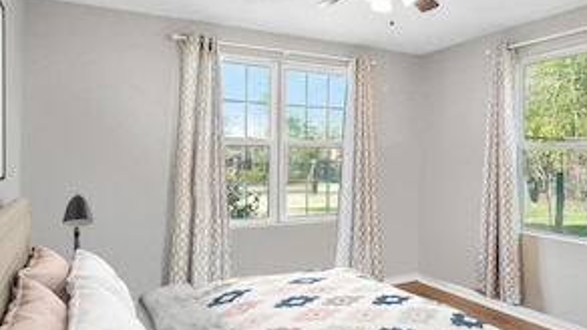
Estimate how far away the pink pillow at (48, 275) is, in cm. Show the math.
Endpoints: (19, 271), (68, 297)
Actual span ≈ 22.8 cm
Span in pixels = √((68 - 19)² + (297 - 271)²) = 55 px
Focal length ≈ 470 px
Depth = focal length · actual span / span in pixels = 470 · 22.8 / 55 = 194.8 cm
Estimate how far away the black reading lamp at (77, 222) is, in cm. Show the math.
Endpoints: (79, 193), (74, 250)
Actual span ≈ 33.5 cm
Span in pixels = √((79 - 74)² + (250 - 193)²) = 57 px
Depth = focal length · actual span / span in pixels = 470 · 33.5 / 57 = 276.2 cm
